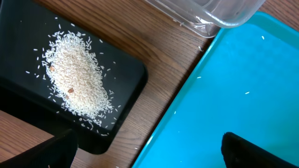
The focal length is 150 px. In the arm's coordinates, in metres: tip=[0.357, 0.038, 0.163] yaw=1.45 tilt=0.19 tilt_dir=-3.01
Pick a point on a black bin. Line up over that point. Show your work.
Black bin: pixel (126, 79)
Going straight down, the gripper lands at: (154, 76)
Error right in the image ≈ -0.048 m
Error up in the image ≈ -0.005 m
Image right, in the arm's axes = (cos(yaw), sin(yaw)) = (cos(1.45), sin(1.45)) = (0.121, 0.993)
Image up, in the arm's axes = (-sin(yaw), cos(yaw)) = (-0.993, 0.121)
Move = error right · image right + error up · image up = -0.048 · (0.121, 0.993) + (-0.005) · (-0.993, 0.121) = (-0.001, -0.048) m
New position = tip + move = (0.357, 0.038) + (-0.001, -0.048) = (0.356, -0.010) m
Length of the move = √((-0.001)² + (-0.048)²) = 0.048 m
Lined up to begin with (within 0.02 m)? 0.048 ≥ 0.02, so no
